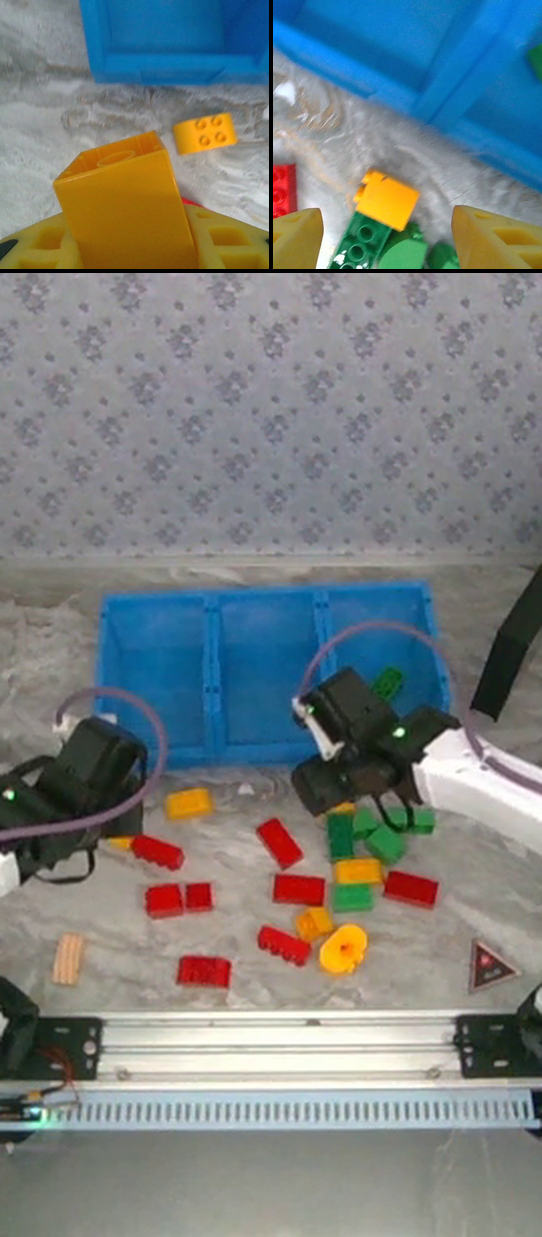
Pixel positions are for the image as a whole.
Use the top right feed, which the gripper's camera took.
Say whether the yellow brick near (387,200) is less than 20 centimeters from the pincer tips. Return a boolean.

true

